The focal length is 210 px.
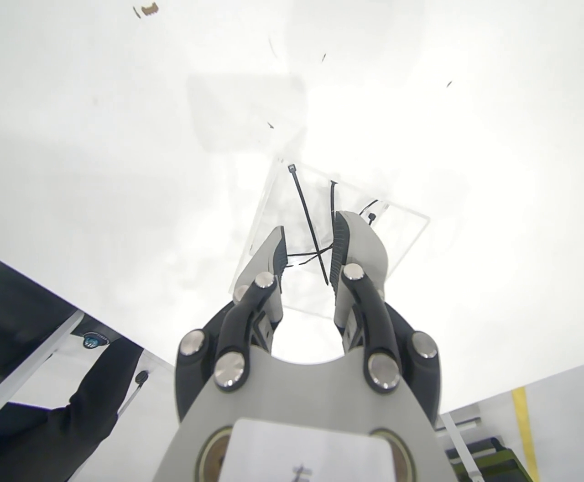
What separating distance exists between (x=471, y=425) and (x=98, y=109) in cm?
284.8

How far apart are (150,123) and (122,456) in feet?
10.111

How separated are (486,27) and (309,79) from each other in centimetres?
10.1

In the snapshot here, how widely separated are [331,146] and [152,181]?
0.125 metres

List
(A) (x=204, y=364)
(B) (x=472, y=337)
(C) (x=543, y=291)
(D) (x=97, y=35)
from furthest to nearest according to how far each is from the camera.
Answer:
1. (B) (x=472, y=337)
2. (C) (x=543, y=291)
3. (D) (x=97, y=35)
4. (A) (x=204, y=364)

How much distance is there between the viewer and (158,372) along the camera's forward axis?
1260 mm

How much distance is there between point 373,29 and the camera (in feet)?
0.363

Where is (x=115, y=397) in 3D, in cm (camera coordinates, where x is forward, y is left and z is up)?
(63.1, 60.3, -53.7)

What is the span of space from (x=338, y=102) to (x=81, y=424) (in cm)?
97.7

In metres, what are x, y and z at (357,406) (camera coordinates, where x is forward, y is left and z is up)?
(0.051, -0.012, -0.046)

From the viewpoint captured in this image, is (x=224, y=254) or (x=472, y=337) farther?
(x=472, y=337)

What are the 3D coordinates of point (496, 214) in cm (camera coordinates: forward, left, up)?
(16.4, -15.1, 0.9)

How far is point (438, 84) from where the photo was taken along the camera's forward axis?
123mm

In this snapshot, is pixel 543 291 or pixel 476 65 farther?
pixel 543 291

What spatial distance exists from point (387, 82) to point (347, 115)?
28 millimetres

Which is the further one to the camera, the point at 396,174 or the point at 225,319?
the point at 396,174

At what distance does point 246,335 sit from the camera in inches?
2.56

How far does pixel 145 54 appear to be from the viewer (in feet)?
0.363

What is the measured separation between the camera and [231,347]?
61 millimetres

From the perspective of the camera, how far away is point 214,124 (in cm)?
12.7

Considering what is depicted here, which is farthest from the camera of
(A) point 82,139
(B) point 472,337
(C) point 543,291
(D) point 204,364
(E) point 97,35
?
(B) point 472,337

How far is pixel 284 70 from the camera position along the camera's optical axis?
0.383ft

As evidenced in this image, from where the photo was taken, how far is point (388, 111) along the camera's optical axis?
128mm
